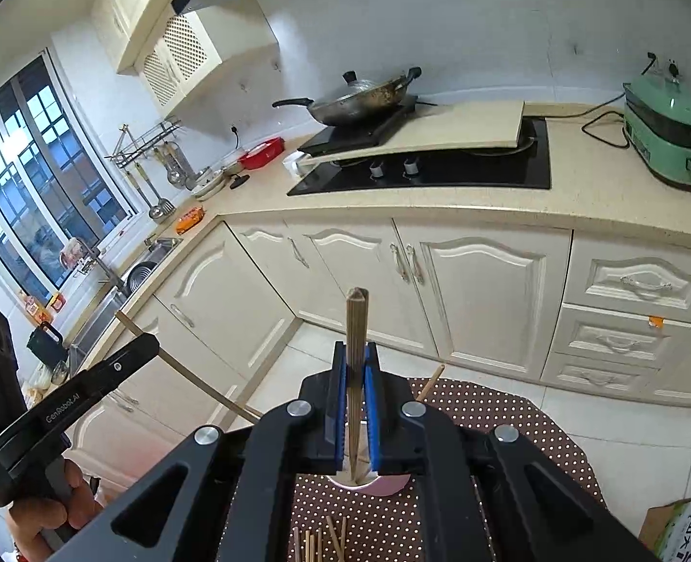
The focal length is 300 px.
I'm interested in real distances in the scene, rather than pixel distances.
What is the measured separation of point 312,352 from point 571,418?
1.178 m

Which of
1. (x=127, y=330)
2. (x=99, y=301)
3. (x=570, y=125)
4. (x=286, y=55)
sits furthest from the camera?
(x=99, y=301)

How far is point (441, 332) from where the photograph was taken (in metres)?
0.917

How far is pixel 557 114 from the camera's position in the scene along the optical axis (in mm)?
617

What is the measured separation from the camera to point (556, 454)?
24.7 cm

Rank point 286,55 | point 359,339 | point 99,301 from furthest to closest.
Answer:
point 99,301 → point 286,55 → point 359,339

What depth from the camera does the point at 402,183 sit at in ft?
2.142

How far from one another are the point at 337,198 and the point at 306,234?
20.7 cm

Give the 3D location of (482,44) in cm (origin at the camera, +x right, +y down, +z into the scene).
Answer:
(41.5, -72.5, 62.3)

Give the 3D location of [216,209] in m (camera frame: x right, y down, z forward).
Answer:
(-0.551, -0.302, 1.161)

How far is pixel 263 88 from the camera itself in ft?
3.886

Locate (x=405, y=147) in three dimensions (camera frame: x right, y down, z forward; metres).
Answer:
(0.137, -0.306, 0.627)

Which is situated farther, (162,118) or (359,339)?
(162,118)

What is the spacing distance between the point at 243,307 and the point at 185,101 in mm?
1087

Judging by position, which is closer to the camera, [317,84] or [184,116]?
[317,84]

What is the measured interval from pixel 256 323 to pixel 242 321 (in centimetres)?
8.0

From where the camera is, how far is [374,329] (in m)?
1.175

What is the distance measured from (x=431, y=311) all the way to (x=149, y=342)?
2.592ft

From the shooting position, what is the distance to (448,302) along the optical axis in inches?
30.74

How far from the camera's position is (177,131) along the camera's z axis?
51.93 inches

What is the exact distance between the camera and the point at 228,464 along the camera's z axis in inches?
2.43

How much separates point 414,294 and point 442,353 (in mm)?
335

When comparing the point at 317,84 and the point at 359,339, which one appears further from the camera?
the point at 317,84
